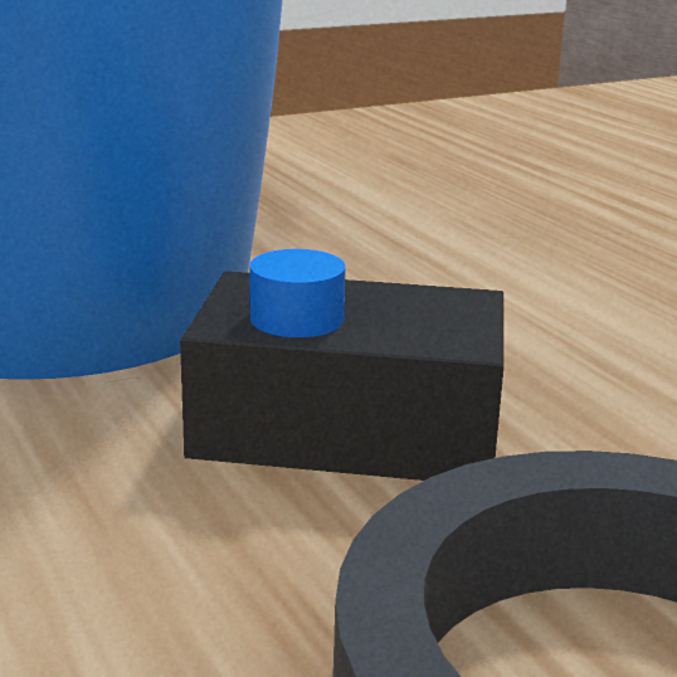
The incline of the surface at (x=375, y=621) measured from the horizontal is 0°.
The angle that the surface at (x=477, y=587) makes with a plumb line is 0°.
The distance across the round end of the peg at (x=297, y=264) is 2.3 centimetres.
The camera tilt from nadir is 66°.
